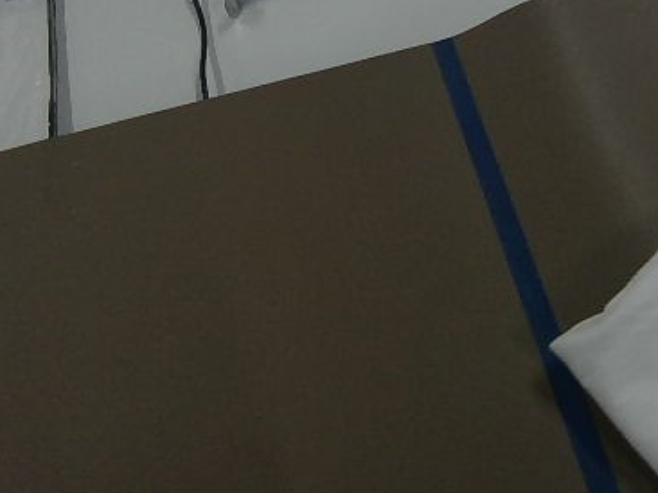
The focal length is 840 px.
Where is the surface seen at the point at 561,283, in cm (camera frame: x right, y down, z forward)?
(9.1, 1.5, 32.5)

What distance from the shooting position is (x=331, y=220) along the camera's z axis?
1.167 ft

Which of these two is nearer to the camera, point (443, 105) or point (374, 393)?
point (374, 393)

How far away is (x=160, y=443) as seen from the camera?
32.8cm

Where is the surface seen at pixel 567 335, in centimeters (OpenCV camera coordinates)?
(9.0, 3.4, 31.6)

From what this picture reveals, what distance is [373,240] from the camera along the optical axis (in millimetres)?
348

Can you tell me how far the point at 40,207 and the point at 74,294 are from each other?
0.048 metres

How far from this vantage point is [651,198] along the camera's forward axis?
1.097 feet

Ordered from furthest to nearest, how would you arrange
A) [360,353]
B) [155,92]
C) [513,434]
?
1. [155,92]
2. [360,353]
3. [513,434]

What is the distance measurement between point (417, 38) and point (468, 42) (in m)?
0.147

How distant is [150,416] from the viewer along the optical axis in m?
0.333

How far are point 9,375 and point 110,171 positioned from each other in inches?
3.80

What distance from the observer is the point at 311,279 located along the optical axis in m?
0.346

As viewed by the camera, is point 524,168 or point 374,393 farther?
point 524,168

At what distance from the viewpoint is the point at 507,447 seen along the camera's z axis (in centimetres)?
30.3

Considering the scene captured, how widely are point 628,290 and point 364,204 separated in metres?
0.113

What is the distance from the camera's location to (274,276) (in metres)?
0.350

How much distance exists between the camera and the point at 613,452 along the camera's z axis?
0.295 m

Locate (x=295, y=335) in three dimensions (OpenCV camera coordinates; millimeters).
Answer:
(-13, 35, 337)

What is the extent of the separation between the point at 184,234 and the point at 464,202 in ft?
0.397

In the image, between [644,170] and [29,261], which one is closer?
[644,170]

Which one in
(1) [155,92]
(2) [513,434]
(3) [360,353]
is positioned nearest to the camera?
(2) [513,434]
